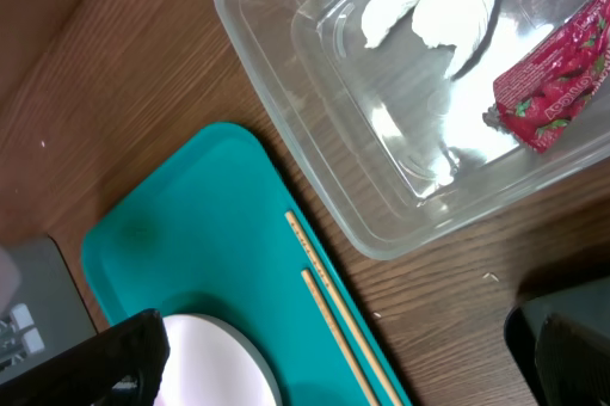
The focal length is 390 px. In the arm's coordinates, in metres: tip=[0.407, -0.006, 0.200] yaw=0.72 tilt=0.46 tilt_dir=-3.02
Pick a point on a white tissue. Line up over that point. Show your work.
White tissue: at (453, 0)
Spot straight below the gripper: (431, 224)
Error right in the picture ≈ -0.006 m (measured parallel to the ground, though from here the point appears right of the landing spot)
Error up in the picture ≈ 0.125 m
Picture right, in the arm's axes = (cos(yaw), sin(yaw)) = (cos(0.72), sin(0.72)) = (0.752, 0.659)
Picture up, in the arm's axes = (-sin(yaw), cos(yaw)) = (-0.659, 0.752)
Move = error right × picture right + error up × picture up = -0.006 × (0.752, 0.659) + 0.125 × (-0.659, 0.752) = (-0.087, 0.090) m
New position = tip + move = (0.407, -0.006) + (-0.087, 0.090) = (0.320, 0.084) m
Distance to move = √((-0.087)² + 0.090²) = 0.125 m
Lined up before moving (within 0.02 m)? 0.125 ≥ 0.02, so no
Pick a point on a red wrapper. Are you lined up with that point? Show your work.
Red wrapper: at (546, 88)
Spot straight below the gripper: (431, 224)
Error right in the picture ≈ 0.049 m
Error up in the picture ≈ 0.070 m
Picture right, in the arm's axes = (cos(yaw), sin(yaw)) = (cos(0.72), sin(0.72)) = (0.752, 0.659)
Picture up, in the arm's axes = (-sin(yaw), cos(yaw)) = (-0.659, 0.752)
Move = error right × picture right + error up × picture up = 0.049 × (0.752, 0.659) + 0.070 × (-0.659, 0.752) = (-0.009, 0.085) m
New position = tip + move = (0.407, -0.006) + (-0.009, 0.085) = (0.398, 0.079) m
Distance to move = √((-0.009)² + 0.085²) = 0.085 m
Lined up (within 0.02 m)? 0.085 ≥ 0.02, so no
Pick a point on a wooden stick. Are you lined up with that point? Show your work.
Wooden stick: at (318, 263)
Spot straight below the gripper: (431, 224)
Error right in the picture ≈ -0.110 m
Error up in the picture ≈ -0.068 m
Picture right, in the arm's axes = (cos(yaw), sin(yaw)) = (cos(0.72), sin(0.72)) = (0.752, 0.659)
Picture up, in the arm's axes = (-sin(yaw), cos(yaw)) = (-0.659, 0.752)
Move = error right × picture right + error up × picture up = -0.110 × (0.752, 0.659) + (-0.068) × (-0.659, 0.752) = (-0.038, -0.124) m
New position = tip + move = (0.407, -0.006) + (-0.038, -0.124) = (0.369, -0.130) m
Distance to move = √((-0.038)² + (-0.124)²) = 0.130 m
Lined up (within 0.02 m)? 0.130 ≥ 0.02, so no
